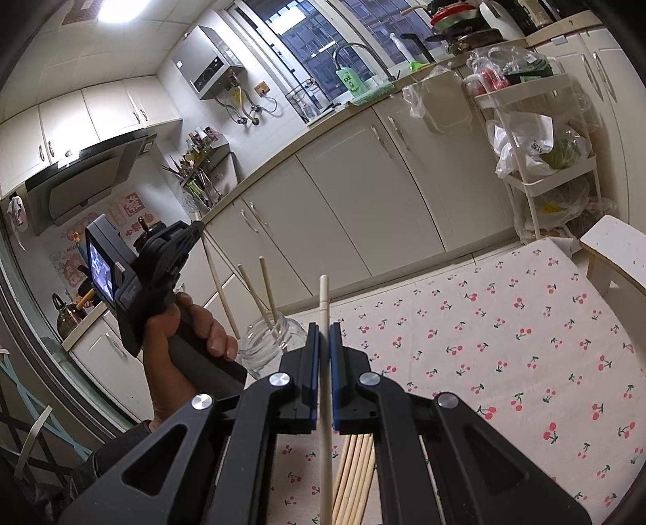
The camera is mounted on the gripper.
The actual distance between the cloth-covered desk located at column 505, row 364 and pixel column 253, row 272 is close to 141 cm.
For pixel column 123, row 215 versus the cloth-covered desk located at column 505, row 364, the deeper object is pixel column 123, row 215.
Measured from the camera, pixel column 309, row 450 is 23 cm away.
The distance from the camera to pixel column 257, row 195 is 114 cm.
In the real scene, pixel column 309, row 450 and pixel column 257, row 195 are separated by 112 cm, point to point.
